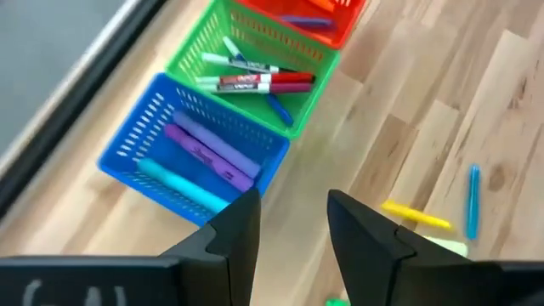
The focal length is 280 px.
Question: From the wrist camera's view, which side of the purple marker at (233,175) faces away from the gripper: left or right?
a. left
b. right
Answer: a

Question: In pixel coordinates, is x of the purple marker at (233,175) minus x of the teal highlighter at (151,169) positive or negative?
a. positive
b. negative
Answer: a

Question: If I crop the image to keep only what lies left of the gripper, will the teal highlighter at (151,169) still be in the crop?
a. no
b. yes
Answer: b

